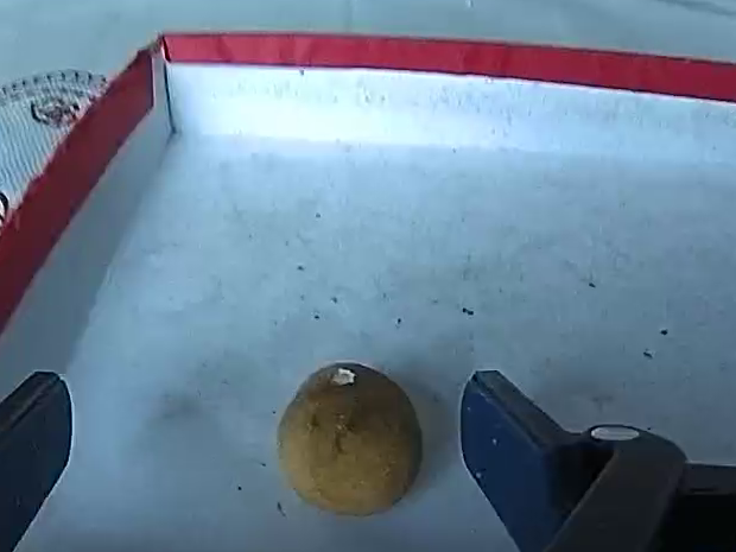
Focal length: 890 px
**Question:** Does a 1cm opening suffice to grasp the small round fruit across its width? Return JSON.
**Answer:** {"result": false}

**Question:** How far does the shallow box lid at x=38, y=205 sit from the small round fruit at x=349, y=439 in cm? Roughly is fine. Return JSON.
**Answer:** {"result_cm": 10}

